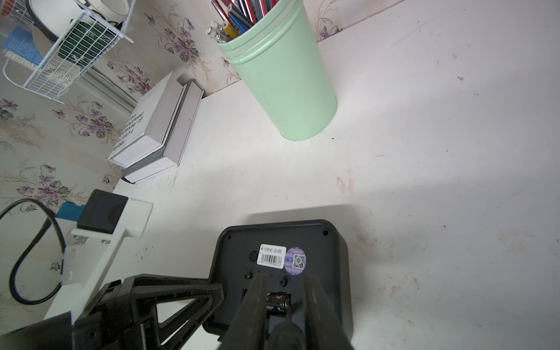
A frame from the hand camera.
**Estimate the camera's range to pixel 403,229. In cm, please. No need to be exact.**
Roughly 19 cm

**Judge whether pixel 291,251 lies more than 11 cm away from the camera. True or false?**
True

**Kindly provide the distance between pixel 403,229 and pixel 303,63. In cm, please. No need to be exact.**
Roughly 19 cm

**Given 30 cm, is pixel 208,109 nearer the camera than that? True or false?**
False

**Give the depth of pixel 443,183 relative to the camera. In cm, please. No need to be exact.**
Roughly 19 cm

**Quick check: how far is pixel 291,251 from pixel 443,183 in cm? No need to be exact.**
Roughly 16 cm

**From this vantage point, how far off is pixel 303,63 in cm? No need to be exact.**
Roughly 22 cm

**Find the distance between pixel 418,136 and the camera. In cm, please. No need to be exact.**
Roughly 22 cm

